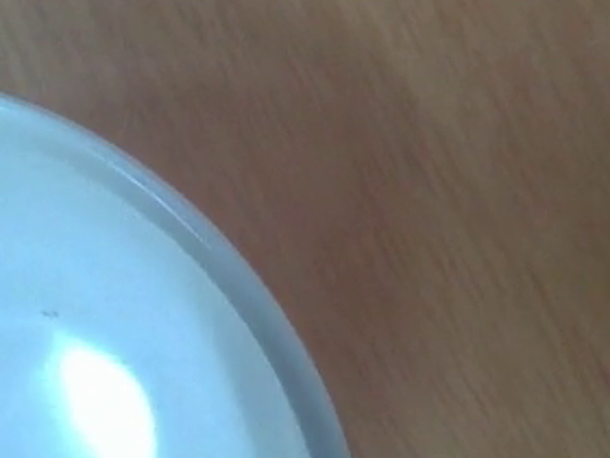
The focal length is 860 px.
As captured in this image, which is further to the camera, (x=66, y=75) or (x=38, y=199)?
(x=66, y=75)

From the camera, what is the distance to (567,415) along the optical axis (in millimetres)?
143

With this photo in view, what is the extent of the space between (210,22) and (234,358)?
57 mm

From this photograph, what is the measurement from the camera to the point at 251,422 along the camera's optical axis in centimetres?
12.5

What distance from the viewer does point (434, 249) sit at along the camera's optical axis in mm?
143

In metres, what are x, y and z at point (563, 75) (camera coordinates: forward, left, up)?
(0.139, -0.041, 0.025)

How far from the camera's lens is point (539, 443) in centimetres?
14.4

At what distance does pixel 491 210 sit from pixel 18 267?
76 millimetres

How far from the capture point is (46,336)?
0.454 ft

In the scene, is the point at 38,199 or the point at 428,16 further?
the point at 428,16

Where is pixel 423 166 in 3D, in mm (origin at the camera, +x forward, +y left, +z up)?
(142, -19, 10)

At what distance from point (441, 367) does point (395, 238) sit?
23 millimetres

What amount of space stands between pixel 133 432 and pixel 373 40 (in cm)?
7.5

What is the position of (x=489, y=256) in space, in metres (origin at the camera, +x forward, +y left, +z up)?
(0.142, -0.030, -0.004)

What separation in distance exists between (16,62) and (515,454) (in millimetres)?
109

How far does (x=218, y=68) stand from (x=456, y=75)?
3.9 centimetres

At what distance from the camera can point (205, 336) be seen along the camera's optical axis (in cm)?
12.6

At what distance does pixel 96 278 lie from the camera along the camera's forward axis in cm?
12.9

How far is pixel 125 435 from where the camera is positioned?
0.139 m

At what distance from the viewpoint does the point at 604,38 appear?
0.138 meters
